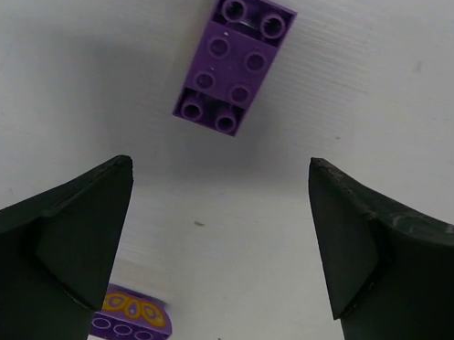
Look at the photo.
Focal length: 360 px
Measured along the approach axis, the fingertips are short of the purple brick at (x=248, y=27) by 0.040 meters.
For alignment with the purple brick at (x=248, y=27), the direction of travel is right.
